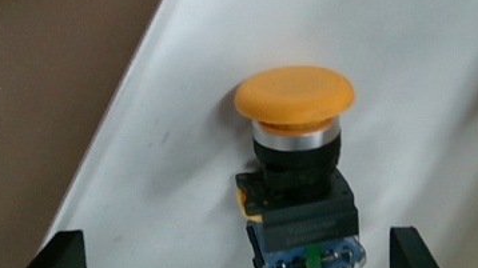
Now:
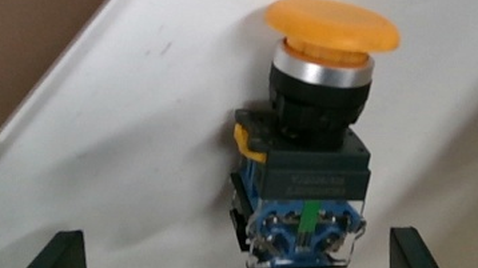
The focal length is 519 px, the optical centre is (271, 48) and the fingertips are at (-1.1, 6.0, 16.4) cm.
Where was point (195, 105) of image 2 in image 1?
[202, 177]
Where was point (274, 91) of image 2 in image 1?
[258, 159]
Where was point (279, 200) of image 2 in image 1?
[282, 250]
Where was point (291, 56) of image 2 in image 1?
[264, 131]
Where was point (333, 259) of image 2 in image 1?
out of view
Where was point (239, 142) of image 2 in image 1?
[240, 205]
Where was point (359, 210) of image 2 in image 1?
[356, 243]
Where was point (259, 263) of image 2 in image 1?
out of view
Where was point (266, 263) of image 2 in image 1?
out of view
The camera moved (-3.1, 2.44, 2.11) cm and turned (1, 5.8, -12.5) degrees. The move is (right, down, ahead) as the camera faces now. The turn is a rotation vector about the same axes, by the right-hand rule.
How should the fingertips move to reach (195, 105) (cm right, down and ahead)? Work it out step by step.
Match in image 1: (202, 177)
Lens distortion: small
Corrected for the turn = (202, 177) rotated by (-1, -5.8, 12.5) degrees = (119, 165)
Shift in x = 119 - 195 = -76 px
Pixels from centre = 119 - 271 = -152 px
Depth = (focal length × move right - pixels from centre × move ahead) / shift = (519 × (-3.1) - (-152) × 2.11) / (-76) = (-1608.9 - (-320.72)) / (-76) = -1288.18 / (-76) = 16.9 cm
Right of the camera = (x - centre x) × depth / focal length = (195 - 271) × 16.9 / 519 = -2.5 cm
Down from the camera = (y - centre y) × depth / focal length = (105 - 48) × 16.9 / 519 = 1.9 cm
Offset = (right, down, depth) - fingertips = (-2.5, 1.9, 16.9) - (-1.1, 6.0, 16.4) = (-1.4, -4.1, 0.5) cm
If I closed now, would that point be between the fingertips? no
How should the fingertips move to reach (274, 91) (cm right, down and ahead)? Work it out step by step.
Match in image 1: (258, 159)
Lens distortion: small
Corrected for the turn = (258, 159) rotated by (-1, -5.8, 12.5) degrees = (180, 158)
Shift in x = 180 - 274 = -94 px
Pixels from centre = 180 - 271 = -91 px
Depth = (focal length × move right - pixels from centre × move ahead) / shift = (519 × (-3.1) - (-91) × 2.11) / (-94) = (-1608.9 - (-192.01)) / (-94) = -1416.89 / (-94) = 15.1 cm
Right of the camera = (x - centre x) × depth / focal length = (274 - 271) × 15.1 / 519 = 0.1 cm
Down from the camera = (y - centre y) × depth / focal length = (91 - 48) × 15.1 / 519 = 1.3 cm
Offset = (right, down, depth) - fingertips = (0.1, 1.3, 15.1) - (-1.1, 6.0, 16.4) = (1.2, -4.7, -1.3) cm
If I closed now, would that point be between the fingertips? no
